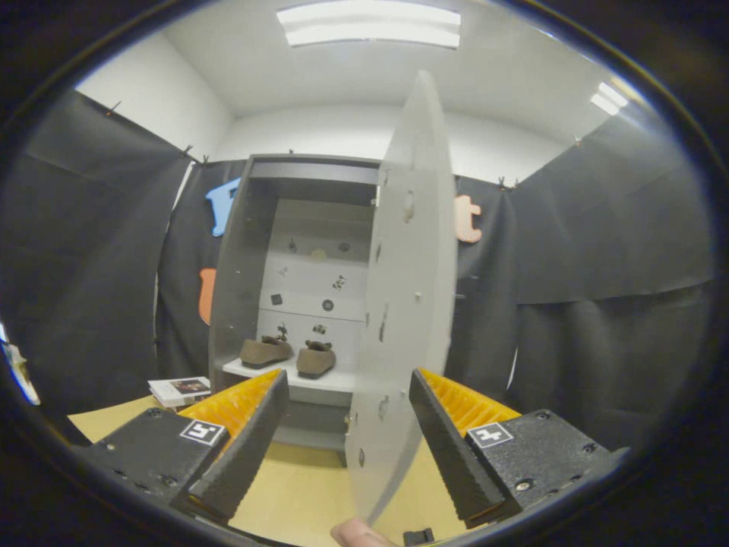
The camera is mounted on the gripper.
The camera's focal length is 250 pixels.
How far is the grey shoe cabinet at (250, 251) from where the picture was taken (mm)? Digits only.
672

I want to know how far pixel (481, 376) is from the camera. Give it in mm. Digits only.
1042

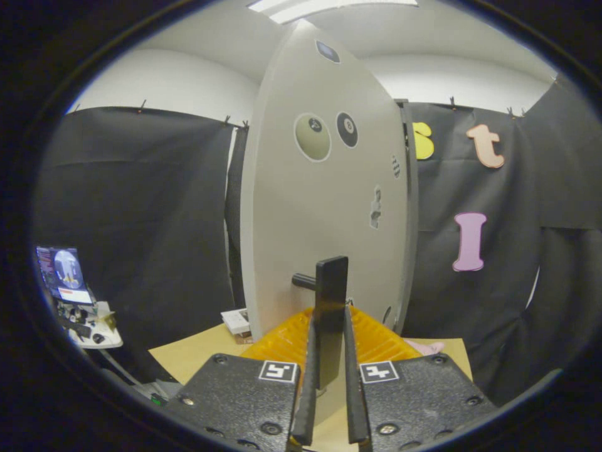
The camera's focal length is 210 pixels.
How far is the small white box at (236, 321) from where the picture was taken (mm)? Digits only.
766

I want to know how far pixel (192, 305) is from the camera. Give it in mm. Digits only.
1090

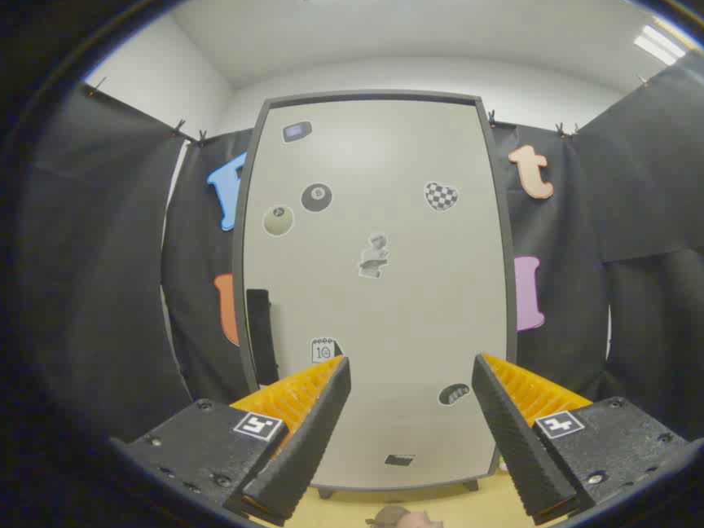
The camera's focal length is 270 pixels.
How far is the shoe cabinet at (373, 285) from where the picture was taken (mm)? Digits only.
340

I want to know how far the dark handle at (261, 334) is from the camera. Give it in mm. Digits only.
340

